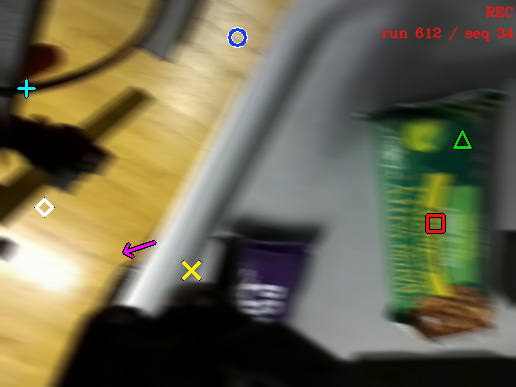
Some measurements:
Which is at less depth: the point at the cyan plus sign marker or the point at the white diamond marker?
The point at the cyan plus sign marker.
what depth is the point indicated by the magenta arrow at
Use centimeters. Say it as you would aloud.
One hundred forty-nine centimetres.
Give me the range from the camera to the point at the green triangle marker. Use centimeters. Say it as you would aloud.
Eighteen centimetres.
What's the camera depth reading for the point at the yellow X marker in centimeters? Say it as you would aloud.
Twenty-six centimetres.
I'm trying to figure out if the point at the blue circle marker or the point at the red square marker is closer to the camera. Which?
The point at the red square marker.
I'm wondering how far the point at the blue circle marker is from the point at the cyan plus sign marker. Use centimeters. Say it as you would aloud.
Ninety centimetres.
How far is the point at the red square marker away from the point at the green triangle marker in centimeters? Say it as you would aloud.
Four centimetres.
